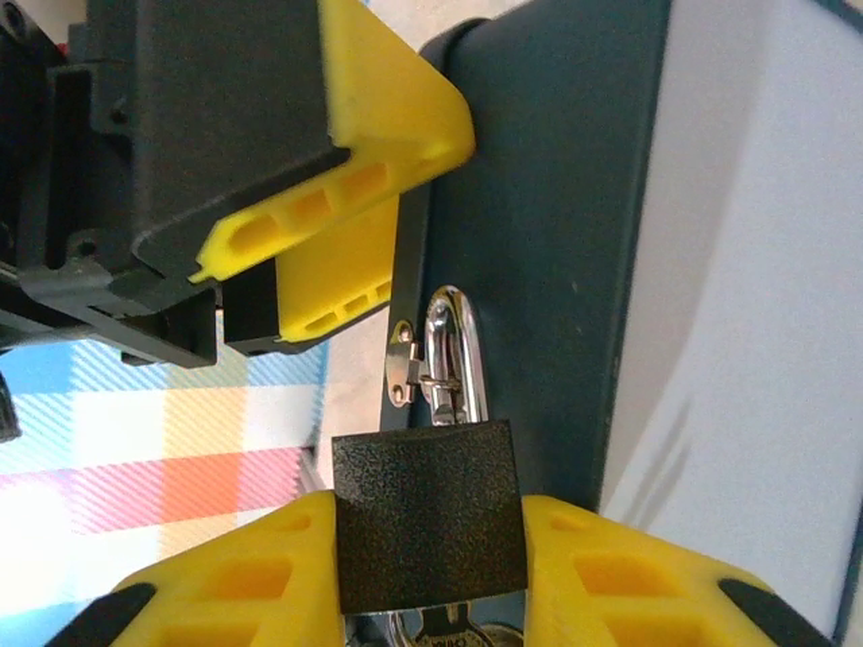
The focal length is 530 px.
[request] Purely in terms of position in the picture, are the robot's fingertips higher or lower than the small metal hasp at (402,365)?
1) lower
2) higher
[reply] 1) lower
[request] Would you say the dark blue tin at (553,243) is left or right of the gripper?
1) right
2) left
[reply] 1) right
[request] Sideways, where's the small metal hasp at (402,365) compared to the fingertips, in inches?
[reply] 0.3 in left
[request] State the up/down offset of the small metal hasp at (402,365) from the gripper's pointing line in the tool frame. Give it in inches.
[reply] 0.4 in up
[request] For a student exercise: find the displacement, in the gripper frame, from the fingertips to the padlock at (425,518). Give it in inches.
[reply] 0.1 in left, then 0.3 in up, then 0.2 in back
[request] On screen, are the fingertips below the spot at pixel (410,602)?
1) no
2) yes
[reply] 1) no
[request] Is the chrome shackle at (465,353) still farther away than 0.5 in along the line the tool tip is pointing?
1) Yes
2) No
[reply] 1) Yes
